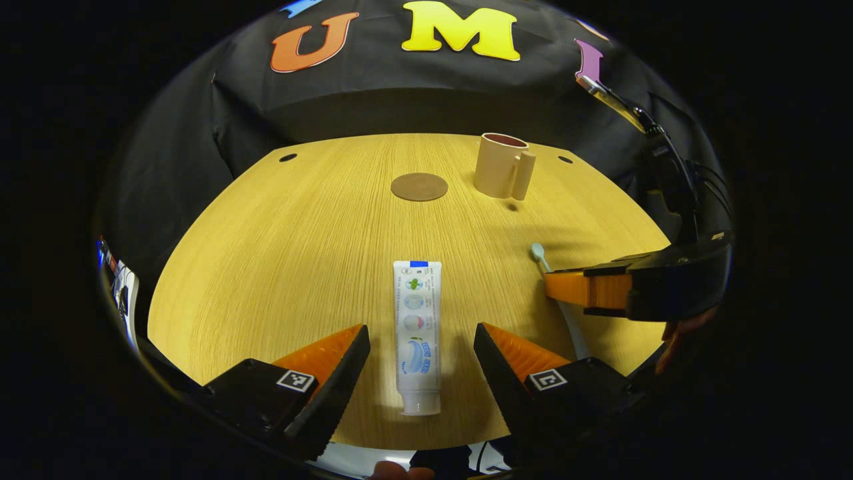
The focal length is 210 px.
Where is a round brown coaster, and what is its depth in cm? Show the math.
Location: (418, 187)
Edges: (390, 187), (447, 187)
Size in pixels = 447 - 390 = 57 px
True size ~ 8.7 cm
Depth = focal length * true size / size in pixels = 210 * 8.7 / 57 = 32.1 cm
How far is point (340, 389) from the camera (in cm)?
7.7
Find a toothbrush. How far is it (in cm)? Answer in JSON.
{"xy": [582, 351], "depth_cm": 14.0}
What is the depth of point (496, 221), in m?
0.264
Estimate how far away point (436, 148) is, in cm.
44.0
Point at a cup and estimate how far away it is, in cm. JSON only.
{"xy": [504, 159], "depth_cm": 25.0}
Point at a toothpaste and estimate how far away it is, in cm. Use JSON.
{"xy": [410, 377], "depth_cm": 12.0}
